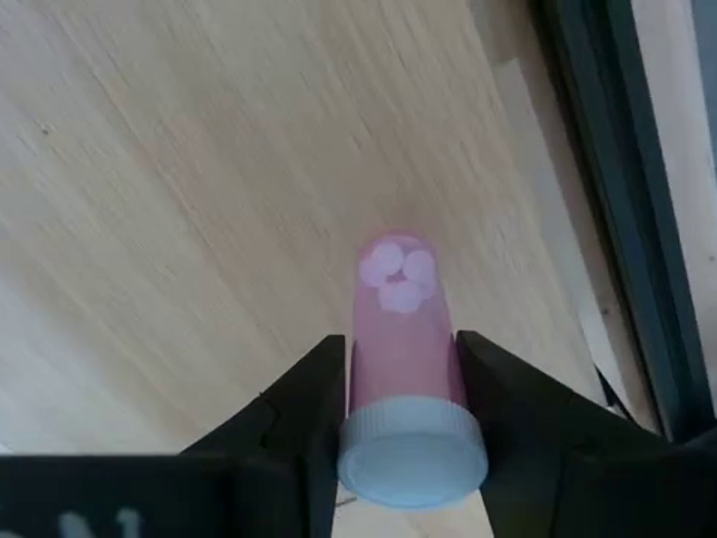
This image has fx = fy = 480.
If the gripper ignored the item closer to the image's top edge, which of the white cap at 413,447 or the pink medicine bottle at 399,344 would it pick?
=> the white cap
To find the shelf board at 166,224 in a copy of this photo flipped top-to-bottom, should you look on the right or left?
=> left
